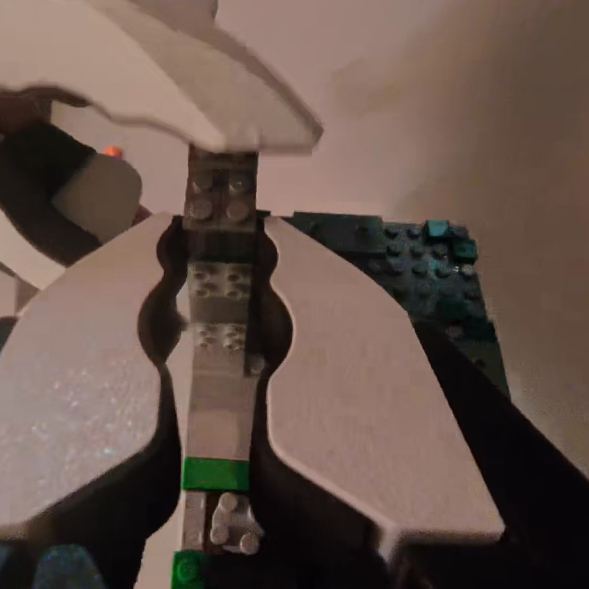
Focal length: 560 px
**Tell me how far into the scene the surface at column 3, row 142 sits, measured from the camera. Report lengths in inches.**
6.6

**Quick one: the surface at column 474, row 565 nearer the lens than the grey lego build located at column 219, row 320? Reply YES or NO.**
YES

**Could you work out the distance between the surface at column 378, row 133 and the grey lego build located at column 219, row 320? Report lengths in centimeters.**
16.9

